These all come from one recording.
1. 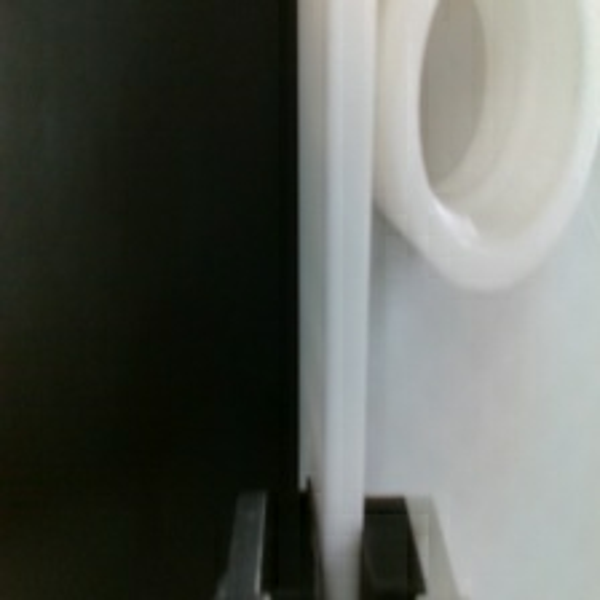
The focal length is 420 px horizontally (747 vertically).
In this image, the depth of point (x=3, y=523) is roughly 0.109 m.
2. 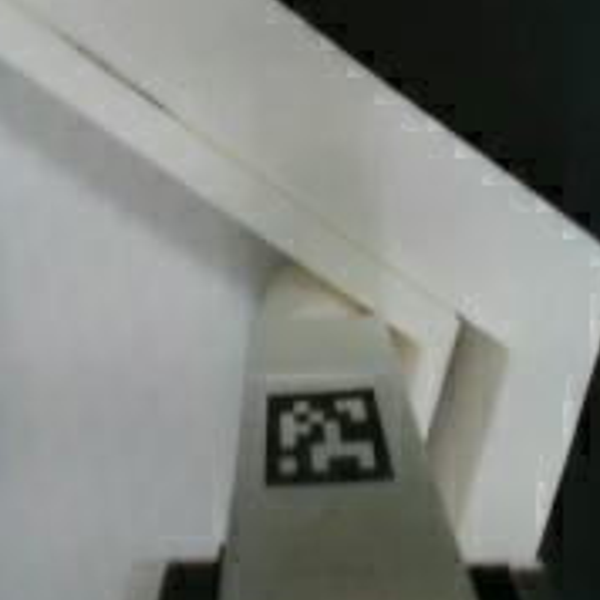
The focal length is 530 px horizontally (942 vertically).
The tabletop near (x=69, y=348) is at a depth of 0.149 m.
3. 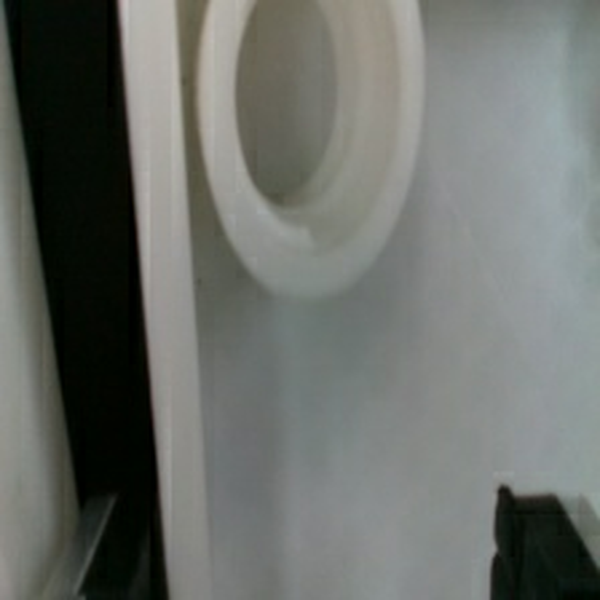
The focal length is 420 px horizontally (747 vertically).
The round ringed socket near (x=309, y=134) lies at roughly 0.086 m from the camera.
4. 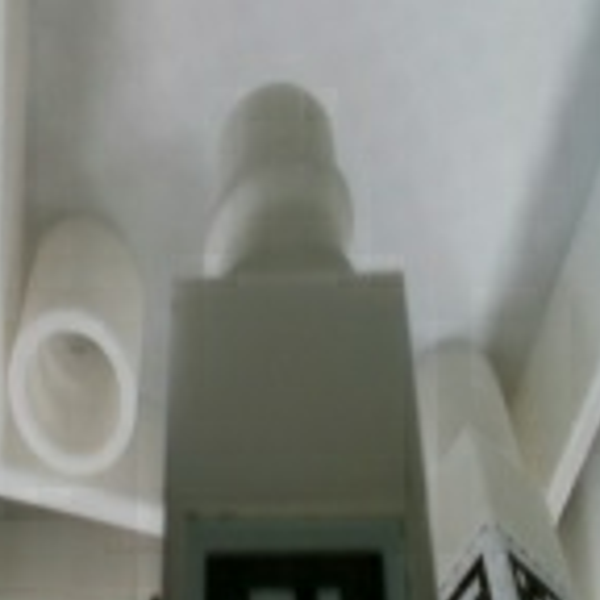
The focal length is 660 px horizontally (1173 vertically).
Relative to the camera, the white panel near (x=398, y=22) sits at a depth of 0.170 m.
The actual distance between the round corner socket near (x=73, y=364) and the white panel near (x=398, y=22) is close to 0.103 m.
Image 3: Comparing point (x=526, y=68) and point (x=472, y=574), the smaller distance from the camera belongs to point (x=526, y=68).
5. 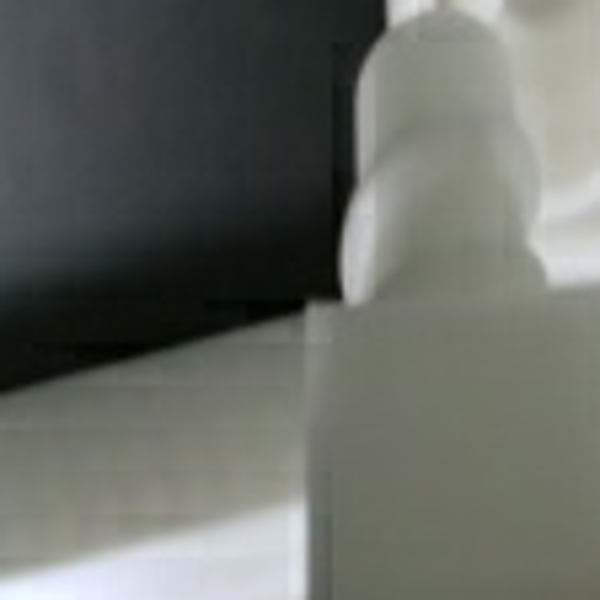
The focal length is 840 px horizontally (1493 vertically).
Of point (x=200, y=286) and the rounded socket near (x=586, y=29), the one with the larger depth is point (x=200, y=286).
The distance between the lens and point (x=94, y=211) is 0.185 m.
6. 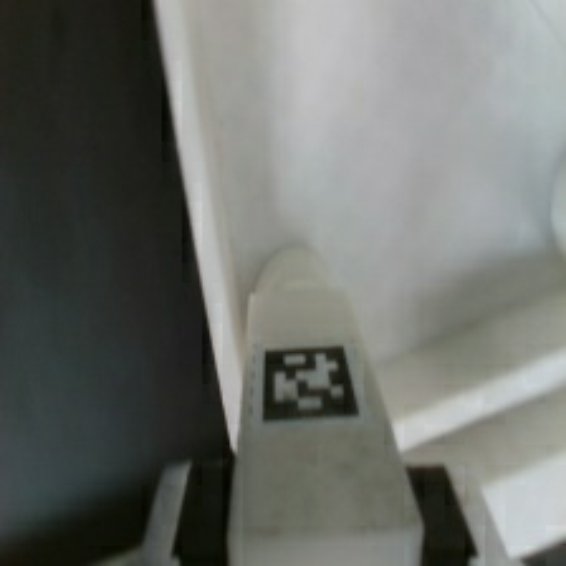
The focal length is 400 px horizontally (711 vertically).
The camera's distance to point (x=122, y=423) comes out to 0.155 m.
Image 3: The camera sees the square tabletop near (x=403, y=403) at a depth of 0.104 m.
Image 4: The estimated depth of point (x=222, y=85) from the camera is 0.172 m.
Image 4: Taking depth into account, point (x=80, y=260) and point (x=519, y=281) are 0.126 m apart.
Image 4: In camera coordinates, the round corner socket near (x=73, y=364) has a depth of 0.182 m.
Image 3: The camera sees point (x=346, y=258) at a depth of 0.070 m.
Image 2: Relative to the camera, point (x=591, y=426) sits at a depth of 0.159 m.
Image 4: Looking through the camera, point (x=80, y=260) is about 0.170 m away.
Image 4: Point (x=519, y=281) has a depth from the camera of 0.201 m.
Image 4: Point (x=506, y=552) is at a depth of 0.166 m.
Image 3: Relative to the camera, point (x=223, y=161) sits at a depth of 0.063 m.
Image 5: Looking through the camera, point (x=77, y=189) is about 0.183 m away.
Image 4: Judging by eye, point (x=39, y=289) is 0.167 m from the camera.
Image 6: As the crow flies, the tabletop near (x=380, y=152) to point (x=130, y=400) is 0.107 m.
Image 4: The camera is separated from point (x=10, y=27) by 0.139 m.
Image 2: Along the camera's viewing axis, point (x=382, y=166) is 0.117 m out.
